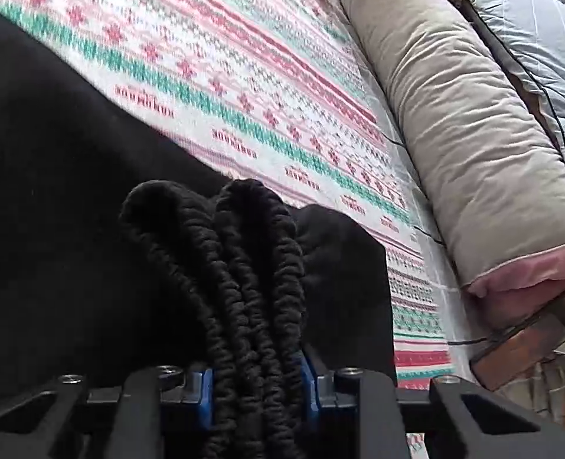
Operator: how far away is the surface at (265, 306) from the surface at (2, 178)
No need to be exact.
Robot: about 10 centimeters
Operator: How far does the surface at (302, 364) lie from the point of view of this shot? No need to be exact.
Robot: about 12 centimeters
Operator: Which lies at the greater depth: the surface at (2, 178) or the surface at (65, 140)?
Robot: the surface at (65, 140)
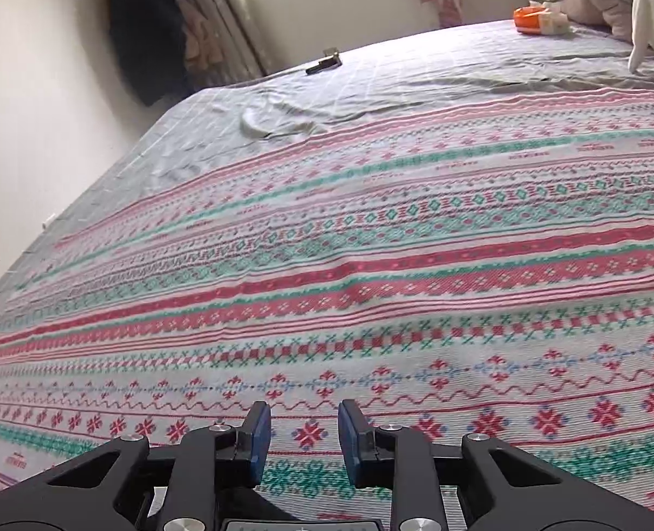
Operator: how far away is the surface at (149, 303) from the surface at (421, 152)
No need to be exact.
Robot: about 30 centimeters
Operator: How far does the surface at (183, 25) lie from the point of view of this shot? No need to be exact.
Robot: about 183 centimeters
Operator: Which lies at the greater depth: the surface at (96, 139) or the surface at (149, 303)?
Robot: the surface at (96, 139)
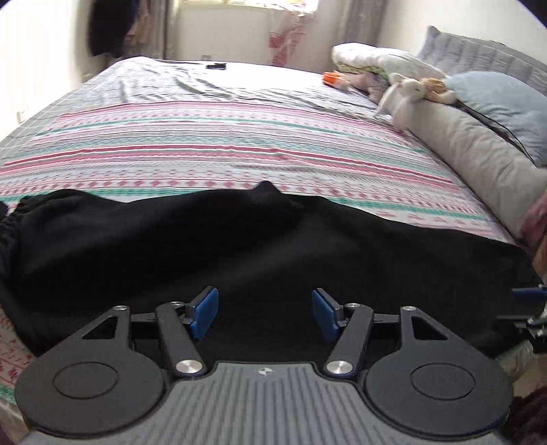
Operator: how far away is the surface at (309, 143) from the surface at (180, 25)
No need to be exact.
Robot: about 228 centimeters
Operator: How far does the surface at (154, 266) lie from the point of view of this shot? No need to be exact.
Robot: about 21 centimeters
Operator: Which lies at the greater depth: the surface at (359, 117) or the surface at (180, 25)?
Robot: the surface at (180, 25)
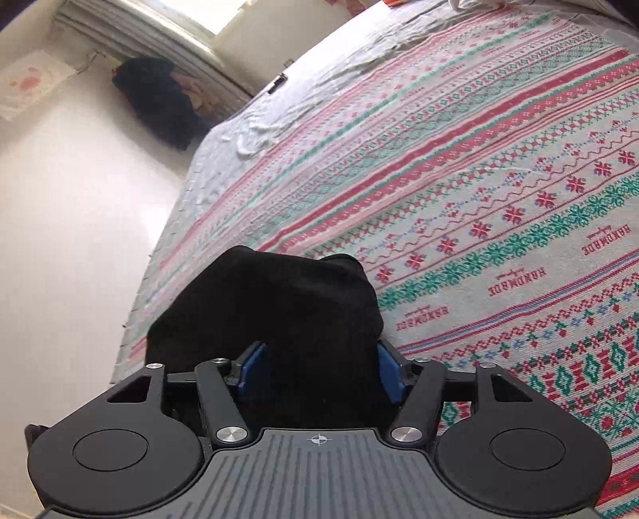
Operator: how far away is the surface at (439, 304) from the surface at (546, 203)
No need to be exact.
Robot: about 10 centimeters
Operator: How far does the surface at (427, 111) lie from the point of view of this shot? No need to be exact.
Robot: about 29 centimeters
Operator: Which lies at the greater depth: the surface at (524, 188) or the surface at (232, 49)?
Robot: the surface at (232, 49)
